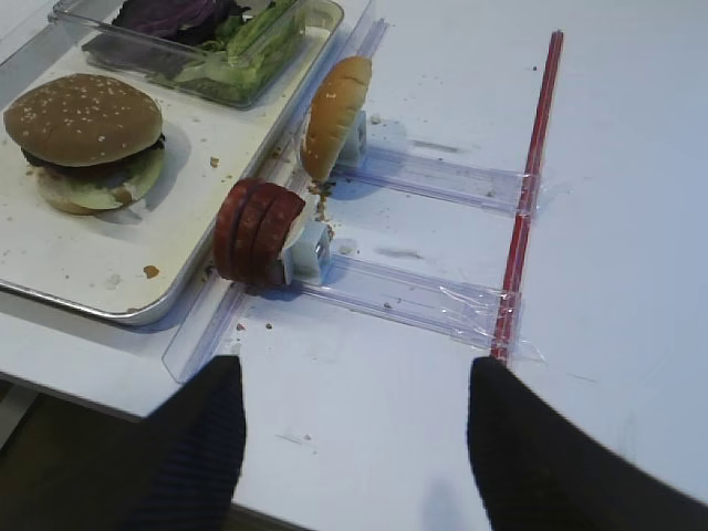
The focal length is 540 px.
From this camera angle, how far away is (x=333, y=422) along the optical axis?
0.966 feet

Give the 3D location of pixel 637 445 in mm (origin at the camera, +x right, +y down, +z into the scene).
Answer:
(147, 103, 286)

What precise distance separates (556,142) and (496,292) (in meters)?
0.158

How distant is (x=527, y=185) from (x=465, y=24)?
0.716 feet

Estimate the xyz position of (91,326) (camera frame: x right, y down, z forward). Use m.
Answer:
(-0.162, 0.047, 0.331)

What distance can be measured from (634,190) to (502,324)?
6.23 inches

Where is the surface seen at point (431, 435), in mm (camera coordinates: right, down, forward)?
(14, 34, 99)

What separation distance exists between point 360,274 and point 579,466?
0.279m

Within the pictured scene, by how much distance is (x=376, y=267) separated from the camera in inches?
14.05

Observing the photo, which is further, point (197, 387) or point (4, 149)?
point (4, 149)

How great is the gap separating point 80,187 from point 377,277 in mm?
210

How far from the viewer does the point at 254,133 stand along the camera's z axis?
43.5cm

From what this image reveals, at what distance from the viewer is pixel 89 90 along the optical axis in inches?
14.52

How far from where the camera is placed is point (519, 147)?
0.426m

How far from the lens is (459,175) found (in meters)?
0.409

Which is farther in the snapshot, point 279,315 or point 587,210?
point 587,210

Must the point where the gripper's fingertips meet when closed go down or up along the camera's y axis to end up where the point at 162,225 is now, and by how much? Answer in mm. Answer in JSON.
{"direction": "up", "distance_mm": 50}

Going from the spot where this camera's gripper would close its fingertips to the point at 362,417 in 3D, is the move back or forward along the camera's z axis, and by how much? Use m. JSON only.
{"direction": "forward", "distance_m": 0.176}

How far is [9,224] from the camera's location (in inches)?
14.89

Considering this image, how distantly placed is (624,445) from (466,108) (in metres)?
0.283

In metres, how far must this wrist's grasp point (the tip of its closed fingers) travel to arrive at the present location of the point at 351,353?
0.202

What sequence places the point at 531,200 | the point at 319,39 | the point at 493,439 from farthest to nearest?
the point at 319,39 > the point at 531,200 > the point at 493,439

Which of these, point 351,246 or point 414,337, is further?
point 351,246

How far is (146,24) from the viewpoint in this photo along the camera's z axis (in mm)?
467

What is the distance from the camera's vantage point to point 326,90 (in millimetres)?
342

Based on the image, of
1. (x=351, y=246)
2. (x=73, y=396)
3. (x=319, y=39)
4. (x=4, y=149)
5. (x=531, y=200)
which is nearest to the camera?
(x=73, y=396)

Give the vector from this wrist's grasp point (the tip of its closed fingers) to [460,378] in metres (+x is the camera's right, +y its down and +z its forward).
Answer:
(0.059, 0.041, 0.188)
